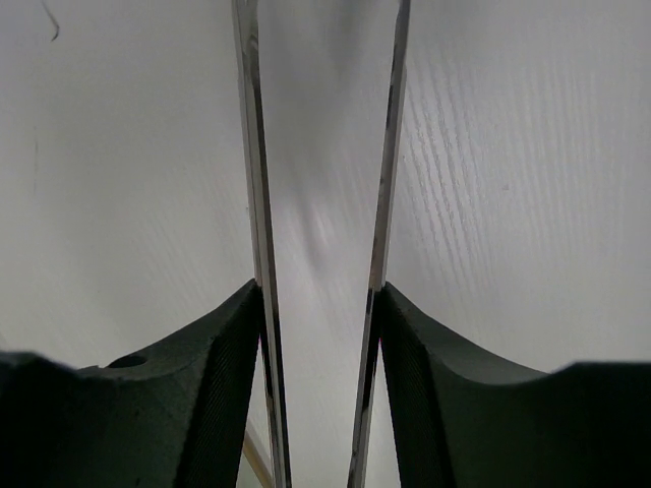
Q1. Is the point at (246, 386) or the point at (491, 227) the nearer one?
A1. The nearer to the camera, of the point at (246, 386) and the point at (491, 227), is the point at (246, 386).

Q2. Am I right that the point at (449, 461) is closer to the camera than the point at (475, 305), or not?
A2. yes

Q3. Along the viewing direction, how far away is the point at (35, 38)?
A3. The distance between the lens and the point at (35, 38) is 17.8 centimetres.

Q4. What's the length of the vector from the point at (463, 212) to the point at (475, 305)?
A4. Measured in 3D, the distance from the point at (463, 212) to the point at (475, 305) is 6.0 centimetres.

